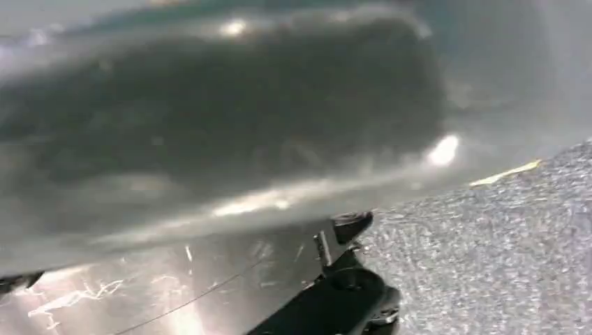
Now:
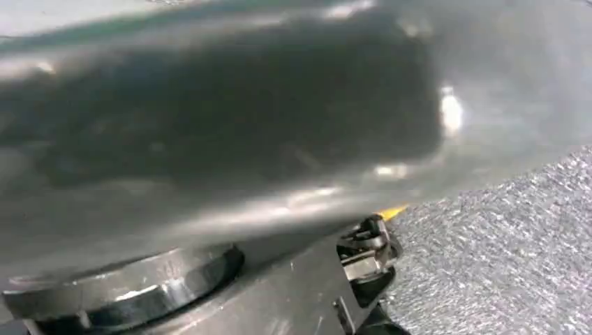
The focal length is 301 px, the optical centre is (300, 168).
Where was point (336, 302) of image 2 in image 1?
[317, 236]
